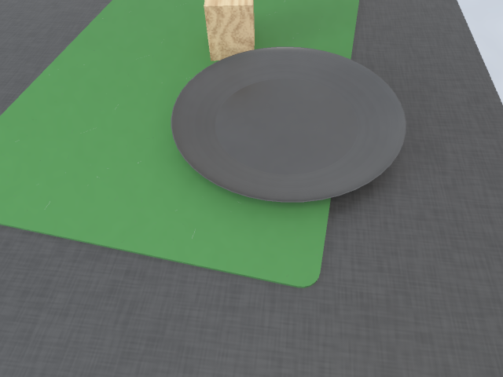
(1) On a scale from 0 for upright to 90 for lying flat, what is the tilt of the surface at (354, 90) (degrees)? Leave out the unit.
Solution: 75
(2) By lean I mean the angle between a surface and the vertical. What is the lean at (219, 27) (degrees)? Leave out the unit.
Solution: 0
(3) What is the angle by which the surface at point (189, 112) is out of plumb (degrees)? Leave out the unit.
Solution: 72
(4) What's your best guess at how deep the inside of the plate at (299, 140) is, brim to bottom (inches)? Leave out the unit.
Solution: 0.7
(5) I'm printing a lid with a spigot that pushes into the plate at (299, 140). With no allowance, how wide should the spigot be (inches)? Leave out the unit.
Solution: 10.3
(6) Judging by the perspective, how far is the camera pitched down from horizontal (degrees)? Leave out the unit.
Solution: 51
